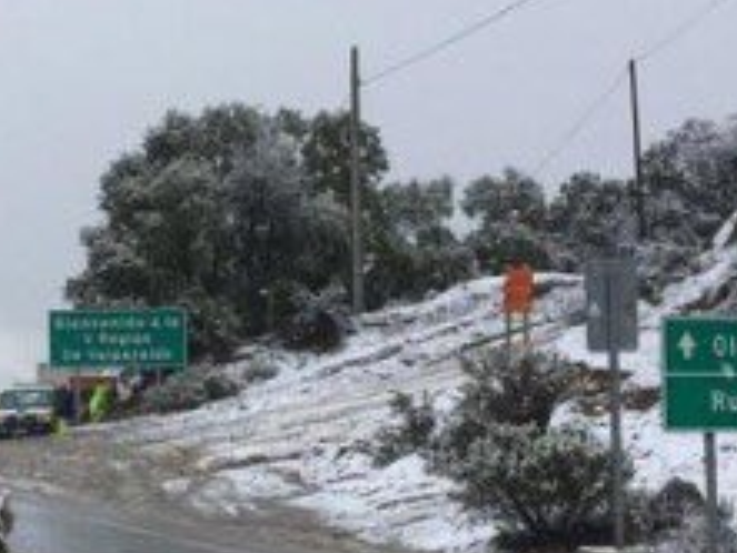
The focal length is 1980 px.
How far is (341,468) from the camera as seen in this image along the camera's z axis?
29.0 metres

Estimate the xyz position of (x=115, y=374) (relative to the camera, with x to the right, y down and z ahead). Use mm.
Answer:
(-6965, 2744, 54797)

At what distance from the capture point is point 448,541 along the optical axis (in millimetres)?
21856

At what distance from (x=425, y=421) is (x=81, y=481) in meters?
5.49

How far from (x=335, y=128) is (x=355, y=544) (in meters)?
48.2

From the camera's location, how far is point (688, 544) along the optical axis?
741 inches

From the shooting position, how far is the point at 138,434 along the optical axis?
1559 inches

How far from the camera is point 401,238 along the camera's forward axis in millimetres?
66413

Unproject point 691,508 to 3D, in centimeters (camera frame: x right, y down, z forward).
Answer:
(312, 229, 2070)

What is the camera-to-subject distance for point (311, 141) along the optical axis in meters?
69.3

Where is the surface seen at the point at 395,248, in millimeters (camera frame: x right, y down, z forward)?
(749, -880, 62582)

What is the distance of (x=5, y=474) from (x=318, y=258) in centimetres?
2721

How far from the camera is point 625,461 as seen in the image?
21200mm

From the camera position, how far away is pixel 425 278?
2547 inches

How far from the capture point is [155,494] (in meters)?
27.6

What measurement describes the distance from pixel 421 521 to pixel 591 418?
6.65 metres

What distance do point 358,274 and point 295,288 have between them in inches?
157
